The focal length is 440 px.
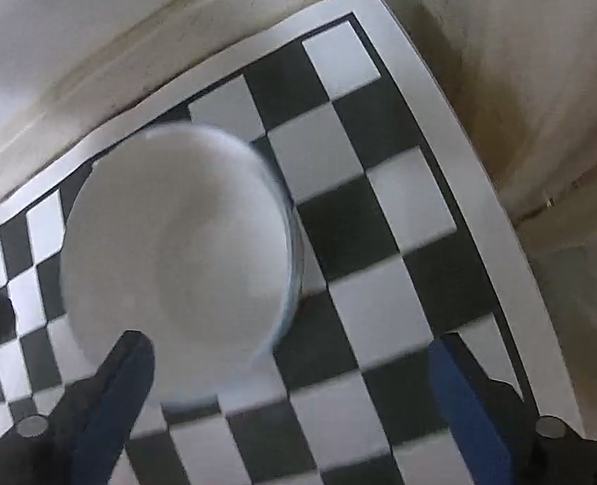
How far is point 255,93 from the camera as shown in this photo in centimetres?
22.4

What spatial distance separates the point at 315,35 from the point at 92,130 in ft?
0.495

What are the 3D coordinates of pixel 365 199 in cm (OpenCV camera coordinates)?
(3.1, -2.0, 20.3)

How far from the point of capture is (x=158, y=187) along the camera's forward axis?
0.573 ft

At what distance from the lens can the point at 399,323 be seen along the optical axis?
19.4 centimetres

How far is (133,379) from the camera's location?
0.094 m

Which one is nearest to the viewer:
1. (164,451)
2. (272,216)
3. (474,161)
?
(272,216)

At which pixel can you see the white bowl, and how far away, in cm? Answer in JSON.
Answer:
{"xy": [180, 266], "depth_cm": 17.3}

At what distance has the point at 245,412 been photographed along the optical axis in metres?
0.209

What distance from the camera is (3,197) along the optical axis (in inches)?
10.73

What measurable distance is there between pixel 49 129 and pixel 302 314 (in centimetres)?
19.1

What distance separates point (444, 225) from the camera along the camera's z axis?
192 mm

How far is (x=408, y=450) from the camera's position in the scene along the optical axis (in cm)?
18.7

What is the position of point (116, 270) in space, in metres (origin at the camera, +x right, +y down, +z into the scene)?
(-0.078, 0.013, 0.177)

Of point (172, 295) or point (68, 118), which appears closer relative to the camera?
point (172, 295)

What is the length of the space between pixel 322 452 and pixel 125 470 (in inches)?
4.94

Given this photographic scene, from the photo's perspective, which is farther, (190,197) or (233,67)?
(233,67)

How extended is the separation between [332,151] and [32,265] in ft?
0.700
